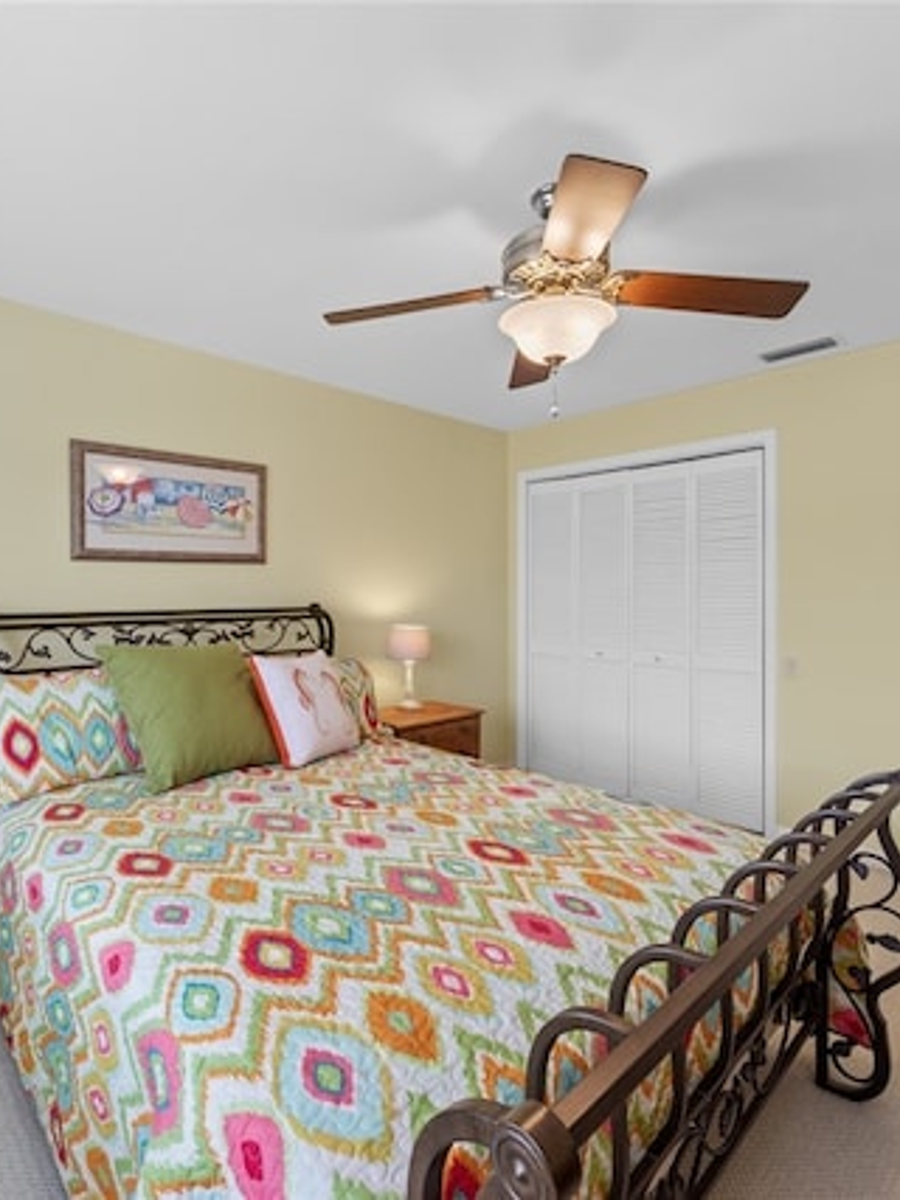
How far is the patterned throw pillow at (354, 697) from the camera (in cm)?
309.6
